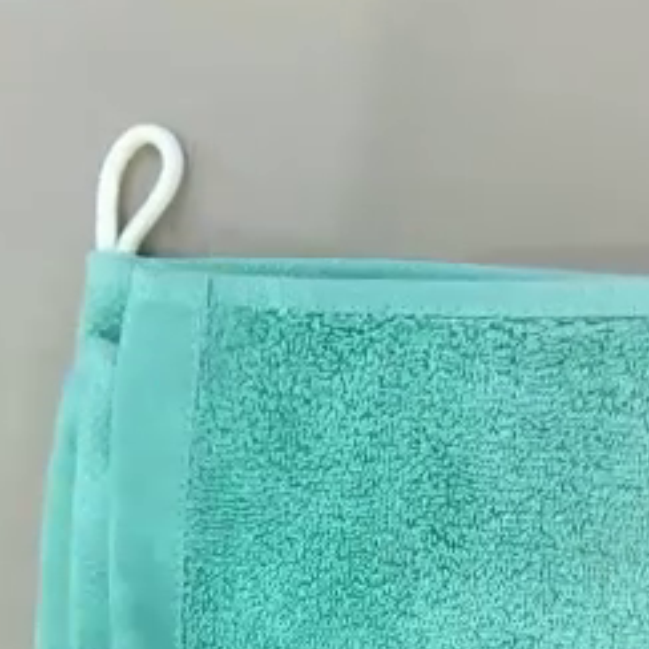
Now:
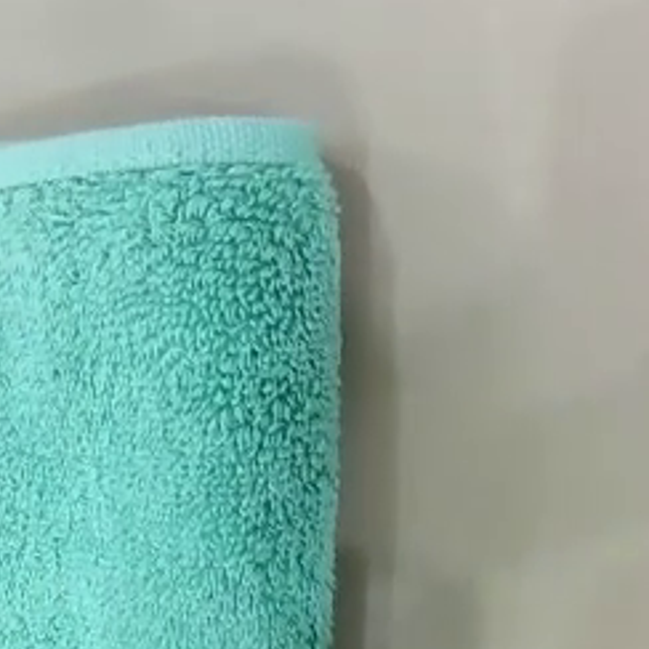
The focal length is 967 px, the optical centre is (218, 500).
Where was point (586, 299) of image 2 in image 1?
out of view
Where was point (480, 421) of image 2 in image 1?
out of view
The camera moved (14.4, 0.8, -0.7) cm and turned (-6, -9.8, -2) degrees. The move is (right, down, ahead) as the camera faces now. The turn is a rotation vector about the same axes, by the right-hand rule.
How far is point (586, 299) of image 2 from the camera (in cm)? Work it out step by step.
Match in image 1: out of view, so can't triangulate
Depth by eye ≈ 14.6 cm
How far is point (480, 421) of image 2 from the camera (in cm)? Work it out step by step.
Match in image 1: out of view, so can't triangulate
Depth by eye ≈ 15.9 cm
